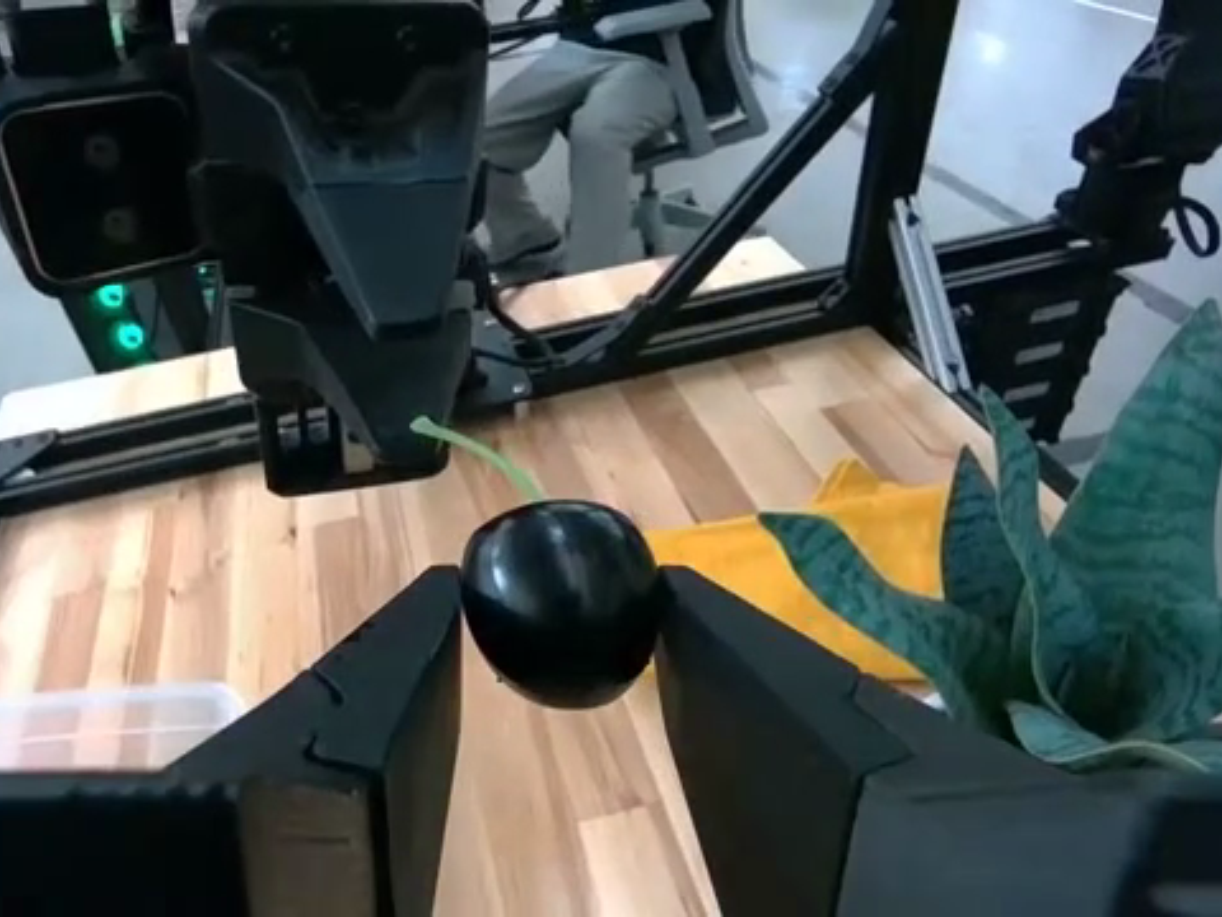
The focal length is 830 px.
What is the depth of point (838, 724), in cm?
6.5
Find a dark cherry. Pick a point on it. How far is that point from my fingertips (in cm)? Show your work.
Where the fingertips would meet: pixel (573, 609), depth ≈ 11.0 cm
Dark cherry: pixel (561, 576), depth ≈ 9.4 cm
Forward = object depth − fingertip depth = 9.4 − 11.0 = -1.6 cm
Right of the fingertips ≈ -0.3 cm
Down from the fingertips ≈ -0.6 cm
Straight-line distance = √(forward² + right² + down²) = √((-1.6)² + (-0.3)² + (-0.6)²) = 1.7 cm
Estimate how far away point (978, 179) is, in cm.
277.7
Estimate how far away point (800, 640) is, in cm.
8.2
